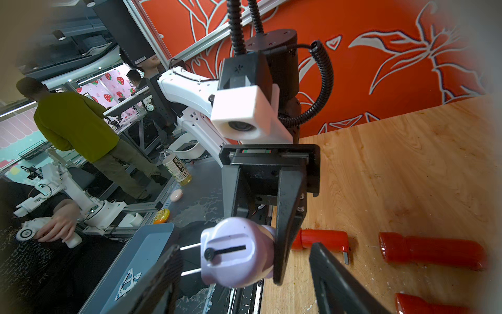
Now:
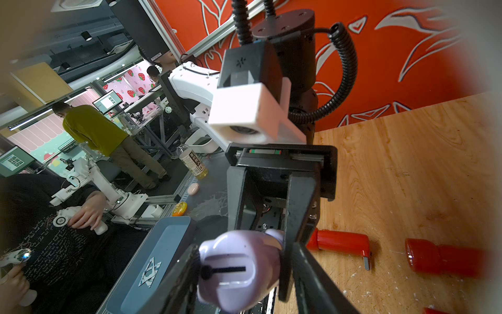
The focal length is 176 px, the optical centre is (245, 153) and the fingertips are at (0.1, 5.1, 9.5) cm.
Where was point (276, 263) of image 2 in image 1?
[271, 247]
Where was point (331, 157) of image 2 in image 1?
[315, 154]
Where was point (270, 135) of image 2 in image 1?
[264, 130]
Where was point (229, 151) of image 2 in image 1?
[223, 152]
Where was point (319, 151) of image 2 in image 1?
[304, 149]
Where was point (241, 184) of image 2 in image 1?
[235, 181]
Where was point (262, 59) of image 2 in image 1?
[256, 67]
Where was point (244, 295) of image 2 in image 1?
[245, 269]
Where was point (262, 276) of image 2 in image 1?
[260, 254]
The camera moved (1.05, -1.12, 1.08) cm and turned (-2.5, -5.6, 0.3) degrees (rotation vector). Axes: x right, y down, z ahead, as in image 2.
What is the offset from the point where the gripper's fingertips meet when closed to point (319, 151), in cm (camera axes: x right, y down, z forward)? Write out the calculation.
In image 1: (304, 149)
Lens distortion: small, but non-square pixels can throw off triangulation
Depth by eye: about 14.2 cm
Right of the camera = (x - centre x) * depth / focal length = (319 - 245) * 14.2 / 176 = 6.0 cm
Down from the camera = (y - centre y) * depth / focal length = (151 - 153) * 14.2 / 176 = -0.2 cm
From the fingertips = (right, down, depth) - fingertips = (6.0, -0.2, 14.2) - (0.1, 5.1, 9.5) = (5.9, -5.3, 4.7) cm
Is that point where the fingertips would close? no
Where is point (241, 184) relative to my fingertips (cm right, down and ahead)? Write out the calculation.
In image 1: (235, 181)
Lens distortion: small
Corrected for the turn = (235, 181) rotated by (2.5, 5.6, -0.3) degrees = (252, 173)
Parallax in x = 252 - 241 = 11 px
Pixels from centre = 252 - 245 = 7 px
Depth = (focal length * move right - pixels from centre * move ahead) / parallax = (176 * 1.05 - 7 * 1.08) / 11 = (184.8 - 7.56) / 11 = 177.24 / 11 = 16.1 cm
Right of the camera = (x - centre x) * depth / focal length = (241 - 245) * 16.1 / 176 = -0.4 cm
Down from the camera = (y - centre y) * depth / focal length = (184 - 153) * 16.1 / 176 = 2.8 cm
From the fingertips = (right, down, depth) - fingertips = (-0.4, 2.8, 16.1) - (0.1, 5.1, 9.5) = (-0.5, -2.3, 6.6) cm
Is that point where the fingertips would close? no
